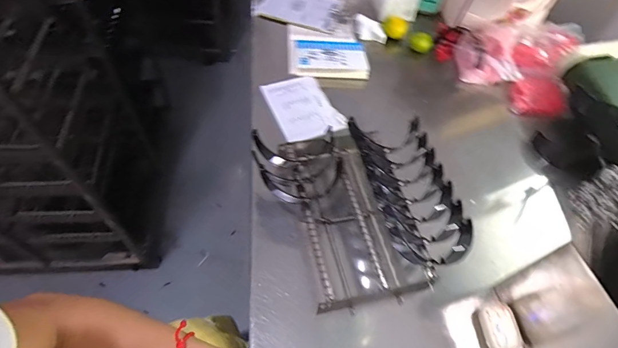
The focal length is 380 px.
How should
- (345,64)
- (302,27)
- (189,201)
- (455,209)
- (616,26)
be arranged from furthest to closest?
(189,201) > (616,26) > (302,27) > (345,64) > (455,209)

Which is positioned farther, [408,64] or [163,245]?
[163,245]

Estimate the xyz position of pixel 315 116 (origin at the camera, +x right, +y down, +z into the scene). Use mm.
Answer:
(13, -128, 833)

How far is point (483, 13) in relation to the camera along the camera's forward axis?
0.981 m

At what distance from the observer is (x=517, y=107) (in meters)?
0.896

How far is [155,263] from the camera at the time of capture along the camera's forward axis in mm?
1419

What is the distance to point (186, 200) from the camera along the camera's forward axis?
1.538 m

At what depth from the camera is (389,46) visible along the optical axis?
100.9 cm

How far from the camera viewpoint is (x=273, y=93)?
85.7 cm

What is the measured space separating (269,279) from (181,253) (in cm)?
92.0

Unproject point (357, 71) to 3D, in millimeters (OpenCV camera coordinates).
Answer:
(119, -247, 909)

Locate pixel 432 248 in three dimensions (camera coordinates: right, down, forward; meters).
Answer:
(0.202, 0.122, 0.614)

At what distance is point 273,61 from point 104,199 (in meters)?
0.622

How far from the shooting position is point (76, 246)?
1.268 m

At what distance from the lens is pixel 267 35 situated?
945mm

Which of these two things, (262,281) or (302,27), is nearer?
(262,281)

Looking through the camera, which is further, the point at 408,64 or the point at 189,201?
the point at 189,201

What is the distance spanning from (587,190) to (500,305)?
260 mm

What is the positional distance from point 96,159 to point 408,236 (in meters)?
0.949

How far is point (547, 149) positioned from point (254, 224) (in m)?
0.692

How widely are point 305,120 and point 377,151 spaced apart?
19.4 cm

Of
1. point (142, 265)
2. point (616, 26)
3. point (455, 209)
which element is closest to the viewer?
point (455, 209)

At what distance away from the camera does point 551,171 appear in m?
0.866
